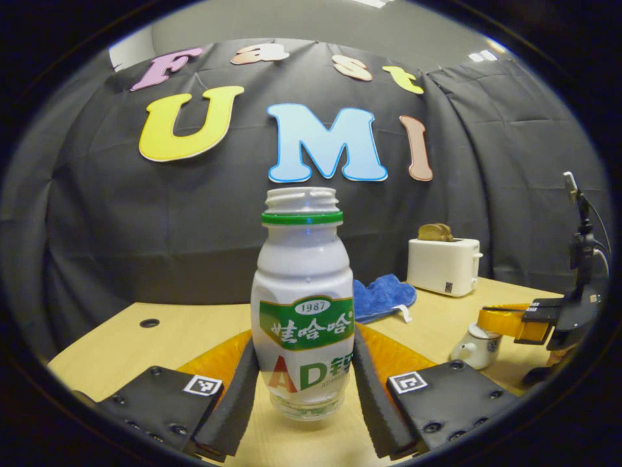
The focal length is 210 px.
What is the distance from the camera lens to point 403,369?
72 mm

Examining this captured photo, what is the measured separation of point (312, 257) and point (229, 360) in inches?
3.11

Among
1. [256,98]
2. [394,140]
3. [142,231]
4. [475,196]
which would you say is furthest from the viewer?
[475,196]

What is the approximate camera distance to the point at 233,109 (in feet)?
1.70

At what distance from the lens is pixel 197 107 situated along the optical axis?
1.598 ft

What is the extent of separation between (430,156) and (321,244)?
877 millimetres

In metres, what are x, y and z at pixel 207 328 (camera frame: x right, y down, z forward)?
(-0.230, 0.242, 0.378)

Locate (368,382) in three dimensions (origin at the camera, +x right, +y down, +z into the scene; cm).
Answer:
(2.7, 7.5, 6.7)

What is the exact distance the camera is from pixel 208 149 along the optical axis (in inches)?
19.75

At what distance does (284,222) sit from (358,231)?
0.54 m

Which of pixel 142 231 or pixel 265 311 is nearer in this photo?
pixel 265 311

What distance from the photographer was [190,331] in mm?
353

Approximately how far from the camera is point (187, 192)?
0.49 metres

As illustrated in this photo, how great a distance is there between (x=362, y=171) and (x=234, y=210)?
407mm

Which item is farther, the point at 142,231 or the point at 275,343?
the point at 142,231

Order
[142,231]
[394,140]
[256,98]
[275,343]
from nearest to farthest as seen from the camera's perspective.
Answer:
[275,343] → [142,231] → [256,98] → [394,140]

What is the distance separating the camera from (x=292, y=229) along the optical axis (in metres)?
0.09

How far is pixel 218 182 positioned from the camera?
51.0 cm

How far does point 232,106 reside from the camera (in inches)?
20.39

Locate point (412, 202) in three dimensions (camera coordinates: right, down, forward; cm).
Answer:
(36.1, -12.7, 66.9)

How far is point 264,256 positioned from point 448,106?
133.1 centimetres

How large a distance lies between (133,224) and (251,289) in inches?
16.44

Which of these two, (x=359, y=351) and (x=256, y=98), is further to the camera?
(x=256, y=98)
